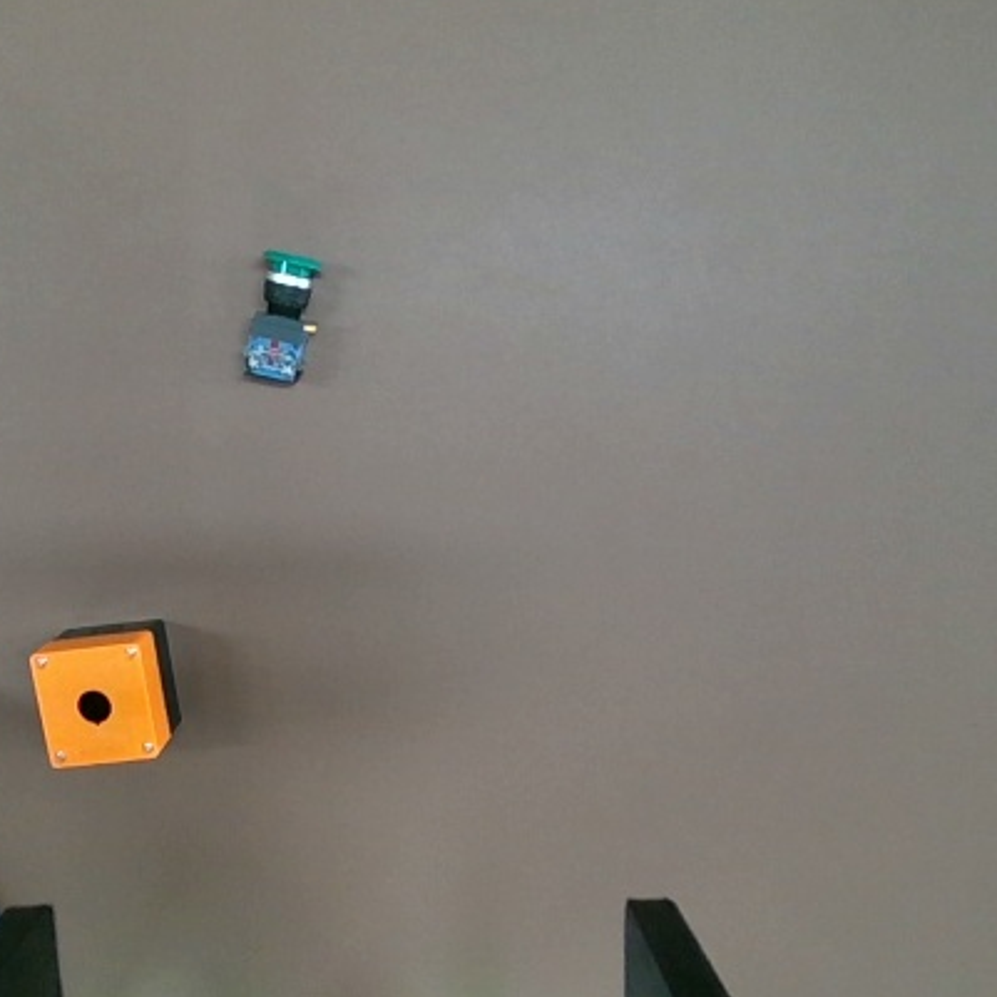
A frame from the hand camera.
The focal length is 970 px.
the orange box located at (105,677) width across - 9 cm.
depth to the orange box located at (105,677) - 61 cm.
